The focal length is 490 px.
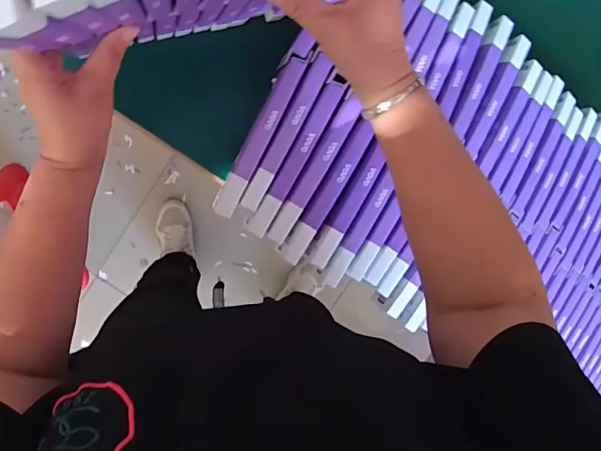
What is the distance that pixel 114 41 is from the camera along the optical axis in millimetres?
317

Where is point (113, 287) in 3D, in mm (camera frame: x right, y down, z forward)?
(-497, 173, 1241)

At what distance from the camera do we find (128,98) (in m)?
0.542

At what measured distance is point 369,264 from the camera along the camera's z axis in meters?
0.537

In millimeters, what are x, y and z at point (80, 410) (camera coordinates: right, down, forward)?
(-111, 101, 227)

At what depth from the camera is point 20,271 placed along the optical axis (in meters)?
0.320

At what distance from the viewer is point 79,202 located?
34.6 centimetres

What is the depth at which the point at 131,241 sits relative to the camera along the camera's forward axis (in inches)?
48.72

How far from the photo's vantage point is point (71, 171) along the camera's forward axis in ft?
1.104

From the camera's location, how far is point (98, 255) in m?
1.220

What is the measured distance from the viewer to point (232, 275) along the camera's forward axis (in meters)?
1.287
